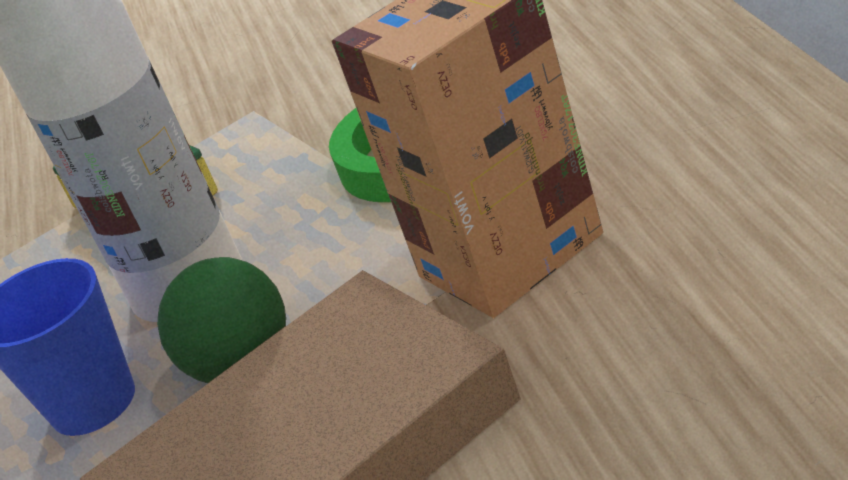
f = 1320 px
Question: Looking at this photo, what's the depth of the cup at (67, 354)?
(A) 14.0 in
(B) 28.0 in
Answer: B

Question: Quick one: depth of the box at (473, 142)?
(A) 46.9 in
(B) 26.6 in
(C) 15.1 in
Answer: B

Question: Of the two, the ball at (217, 315) and pixel (716, 55), which is closest to the camera?
(A) pixel (716, 55)
(B) the ball at (217, 315)
Answer: B

Question: What is the Euclidean distance between the ball at (217, 315) and the box at (473, 142)?
(A) 1.6 in
(B) 6.4 in
(C) 2.5 in
(D) 4.0 in
Answer: B

Question: the depth at pixel (111, 258)?
(A) 31.3 in
(B) 309.7 in
(C) 67.2 in
(D) 144.3 in
Answer: A

